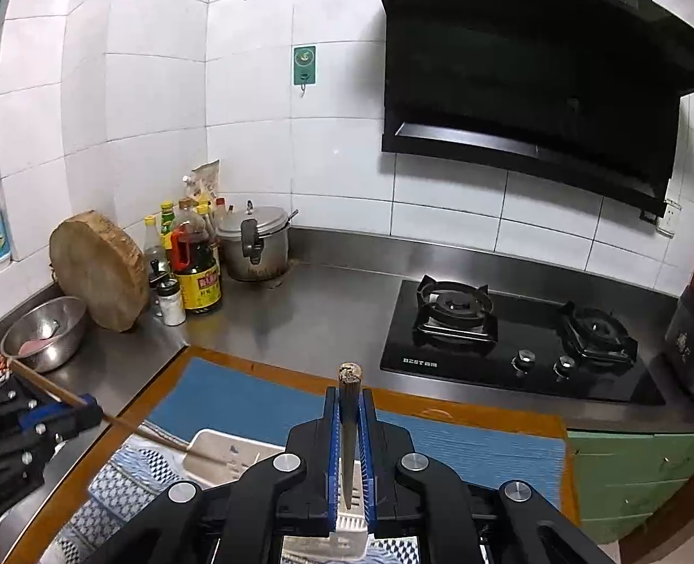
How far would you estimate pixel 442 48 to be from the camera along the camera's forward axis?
68.2cm

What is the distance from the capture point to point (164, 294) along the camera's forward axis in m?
0.729

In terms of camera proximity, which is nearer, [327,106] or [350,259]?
[327,106]

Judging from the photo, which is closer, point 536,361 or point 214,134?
point 536,361

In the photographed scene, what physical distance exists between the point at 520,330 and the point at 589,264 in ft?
1.270

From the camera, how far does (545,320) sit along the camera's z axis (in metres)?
0.830

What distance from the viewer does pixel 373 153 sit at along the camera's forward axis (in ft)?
3.076

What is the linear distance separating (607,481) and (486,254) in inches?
29.30

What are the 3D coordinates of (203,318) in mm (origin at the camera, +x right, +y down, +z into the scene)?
(-365, 88, 794)

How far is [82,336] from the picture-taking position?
65.1 cm

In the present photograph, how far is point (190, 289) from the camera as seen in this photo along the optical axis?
2.539 feet

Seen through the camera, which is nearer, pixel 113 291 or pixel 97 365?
pixel 97 365

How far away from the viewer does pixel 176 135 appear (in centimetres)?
89.0

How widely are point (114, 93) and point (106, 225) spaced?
360mm

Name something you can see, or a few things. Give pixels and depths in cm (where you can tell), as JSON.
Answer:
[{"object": "gas stove", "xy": [508, 330], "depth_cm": 78.8}, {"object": "steel bowl", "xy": [45, 333]}, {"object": "white holder", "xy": [214, 455], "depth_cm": 31.2}, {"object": "round chopping block", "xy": [97, 270], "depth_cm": 63.8}, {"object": "pressure cooker", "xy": [258, 243], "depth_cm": 82.1}]

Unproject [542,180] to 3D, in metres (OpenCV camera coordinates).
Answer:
(0.565, -0.308, 0.828)

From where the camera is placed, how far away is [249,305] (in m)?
0.856

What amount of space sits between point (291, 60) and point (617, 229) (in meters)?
1.136
